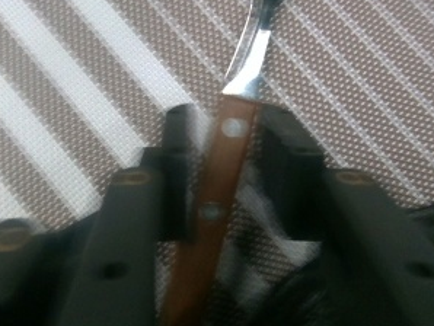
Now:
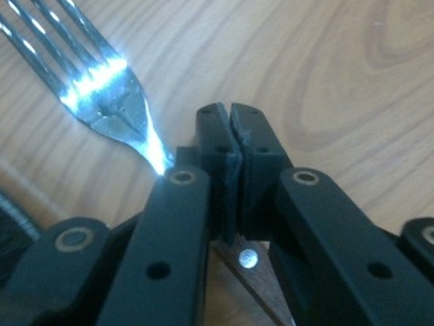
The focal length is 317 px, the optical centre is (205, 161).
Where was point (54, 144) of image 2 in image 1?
out of view
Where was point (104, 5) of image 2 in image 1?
out of view
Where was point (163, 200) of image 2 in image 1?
on the gripper
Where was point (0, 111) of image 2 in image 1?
out of view
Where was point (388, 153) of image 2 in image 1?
out of view
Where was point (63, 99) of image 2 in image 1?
out of view
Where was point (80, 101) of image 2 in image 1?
out of view
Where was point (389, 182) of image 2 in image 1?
out of view
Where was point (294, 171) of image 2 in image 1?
on the gripper
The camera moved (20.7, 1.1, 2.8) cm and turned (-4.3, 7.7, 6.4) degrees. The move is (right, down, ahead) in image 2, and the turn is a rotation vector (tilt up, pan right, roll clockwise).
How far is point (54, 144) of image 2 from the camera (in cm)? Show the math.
Match in image 1: out of view, so can't triangulate
Depth ≈ 10.3 cm
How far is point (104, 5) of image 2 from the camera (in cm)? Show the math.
Match in image 1: out of view, so can't triangulate
Depth ≈ 10.7 cm
